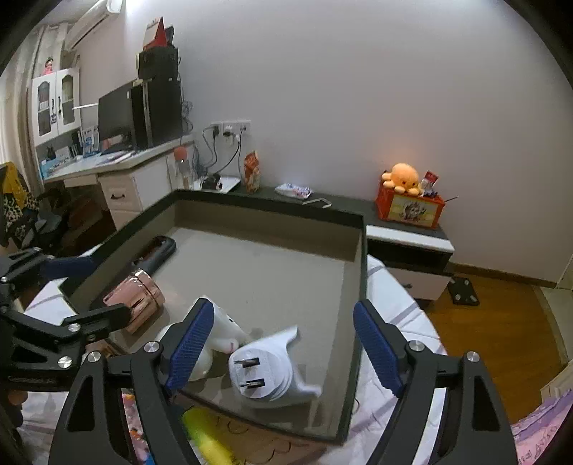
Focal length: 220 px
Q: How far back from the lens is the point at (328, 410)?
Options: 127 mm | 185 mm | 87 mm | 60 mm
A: 127 mm
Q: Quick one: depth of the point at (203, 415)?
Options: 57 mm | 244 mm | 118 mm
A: 118 mm
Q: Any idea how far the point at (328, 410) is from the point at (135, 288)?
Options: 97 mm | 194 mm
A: 194 mm
